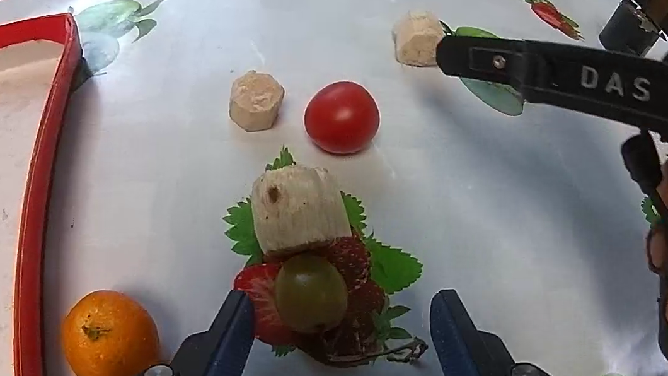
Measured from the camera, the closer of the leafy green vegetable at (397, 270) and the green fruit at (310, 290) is the green fruit.
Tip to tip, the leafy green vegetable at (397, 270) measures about 0.03 metres.
